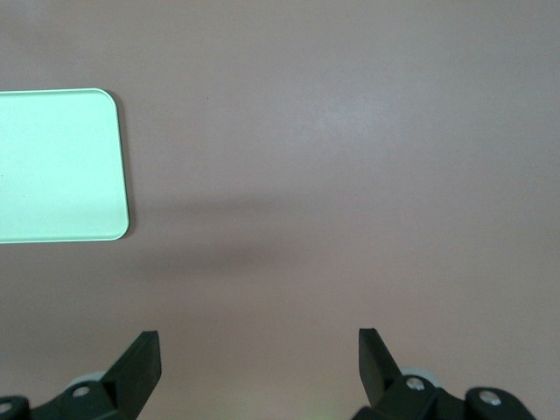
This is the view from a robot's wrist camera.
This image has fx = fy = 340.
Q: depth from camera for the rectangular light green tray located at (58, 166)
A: 23.6 in.
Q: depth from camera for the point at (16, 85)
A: 22.9 in.
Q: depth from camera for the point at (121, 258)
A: 24.9 in.
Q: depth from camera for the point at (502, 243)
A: 24.0 in.
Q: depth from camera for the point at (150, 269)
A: 25.0 in.
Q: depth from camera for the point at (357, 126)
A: 22.9 in.
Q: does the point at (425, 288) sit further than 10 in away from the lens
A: Yes.
